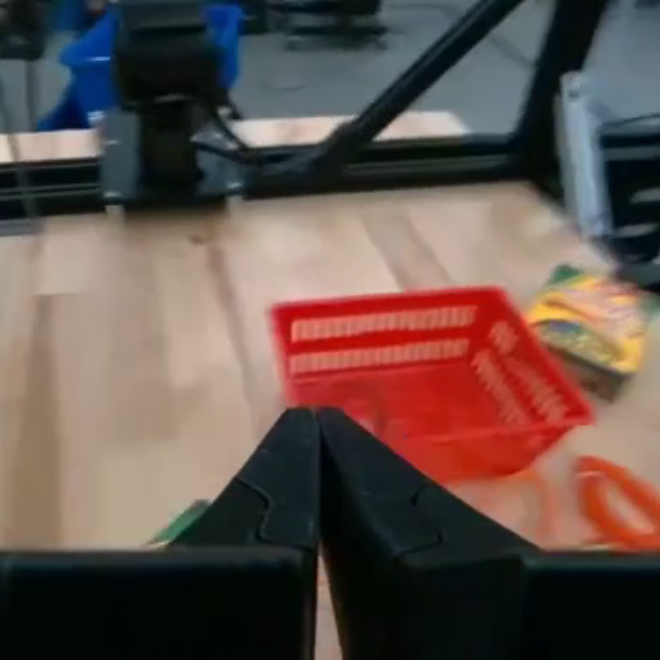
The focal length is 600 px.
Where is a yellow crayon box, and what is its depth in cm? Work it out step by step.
Position in the image: (589, 318)
Edge pixels: (540, 295), (642, 356)
Size in the image = sqrt((642 - 540)^2 + (356 - 295)^2) = 119 px
Actual size: about 7.5 cm
Distance = focal length * actual size / size in the image = 600 * 7.5 / 119 = 37.8 cm
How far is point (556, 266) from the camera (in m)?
0.45
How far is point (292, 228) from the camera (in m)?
0.53
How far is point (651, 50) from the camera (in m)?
3.58
